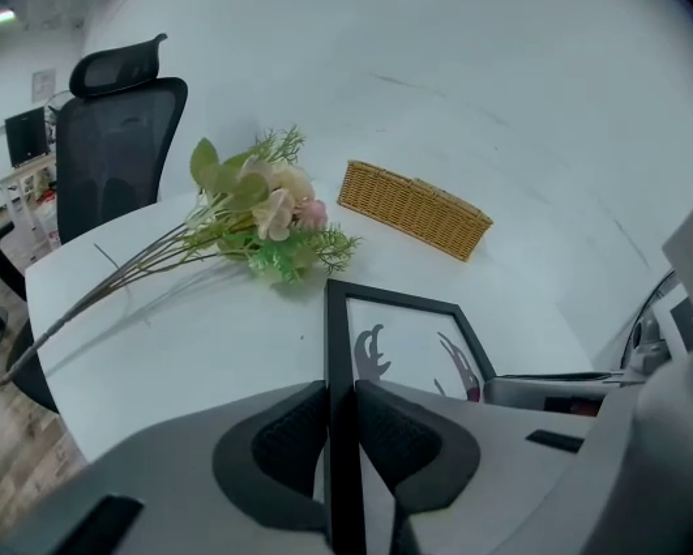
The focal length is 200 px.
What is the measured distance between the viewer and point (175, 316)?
0.356 feet

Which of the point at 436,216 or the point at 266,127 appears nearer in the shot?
the point at 436,216

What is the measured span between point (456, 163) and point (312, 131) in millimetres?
383

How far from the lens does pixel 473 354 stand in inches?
5.97

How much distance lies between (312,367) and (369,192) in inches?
13.41

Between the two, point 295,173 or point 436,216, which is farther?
point 436,216

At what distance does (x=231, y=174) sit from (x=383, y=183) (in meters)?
0.300

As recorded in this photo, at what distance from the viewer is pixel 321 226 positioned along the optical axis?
16.5 cm

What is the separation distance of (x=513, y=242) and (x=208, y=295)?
0.624 m

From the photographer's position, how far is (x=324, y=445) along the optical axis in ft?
0.299

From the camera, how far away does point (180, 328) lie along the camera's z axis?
104 mm

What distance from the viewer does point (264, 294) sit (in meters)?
0.151

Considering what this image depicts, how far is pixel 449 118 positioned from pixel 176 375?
1.978 ft

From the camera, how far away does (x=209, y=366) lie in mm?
95

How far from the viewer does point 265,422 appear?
5.9 centimetres

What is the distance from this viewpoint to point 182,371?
0.281 ft

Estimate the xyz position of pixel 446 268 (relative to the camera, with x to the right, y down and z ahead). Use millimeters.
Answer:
(169, -16, 313)

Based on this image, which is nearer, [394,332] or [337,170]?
[394,332]

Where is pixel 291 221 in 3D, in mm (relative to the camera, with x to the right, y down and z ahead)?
(-45, -46, 155)

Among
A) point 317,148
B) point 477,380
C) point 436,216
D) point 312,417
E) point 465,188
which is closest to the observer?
point 312,417

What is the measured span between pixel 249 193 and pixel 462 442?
0.166 meters

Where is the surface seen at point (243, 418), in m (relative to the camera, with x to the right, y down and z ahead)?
(-0.039, 0.054, 0.060)

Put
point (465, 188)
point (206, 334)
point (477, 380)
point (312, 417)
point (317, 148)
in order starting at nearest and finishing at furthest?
point (312, 417), point (206, 334), point (477, 380), point (465, 188), point (317, 148)
